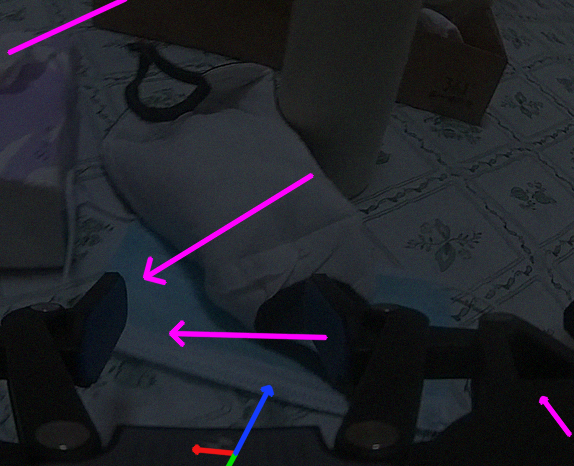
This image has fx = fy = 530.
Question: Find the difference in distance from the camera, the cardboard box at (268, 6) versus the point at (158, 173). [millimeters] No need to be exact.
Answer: 110

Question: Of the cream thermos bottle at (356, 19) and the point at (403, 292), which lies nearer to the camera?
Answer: cream thermos bottle at (356, 19)

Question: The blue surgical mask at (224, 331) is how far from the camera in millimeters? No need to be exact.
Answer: 240

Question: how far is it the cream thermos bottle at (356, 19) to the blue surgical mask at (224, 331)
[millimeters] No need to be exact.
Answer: 157

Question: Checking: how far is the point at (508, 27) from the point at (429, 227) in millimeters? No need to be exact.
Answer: 366

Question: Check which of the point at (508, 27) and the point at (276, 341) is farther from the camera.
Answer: point at (508, 27)

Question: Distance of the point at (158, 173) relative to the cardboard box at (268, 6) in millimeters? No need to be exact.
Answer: 181

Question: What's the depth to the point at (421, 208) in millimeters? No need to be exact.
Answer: 320

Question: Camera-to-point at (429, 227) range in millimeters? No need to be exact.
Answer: 310

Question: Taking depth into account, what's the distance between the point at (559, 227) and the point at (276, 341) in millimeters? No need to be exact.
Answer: 221

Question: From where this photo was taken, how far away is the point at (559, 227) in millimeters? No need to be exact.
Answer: 333

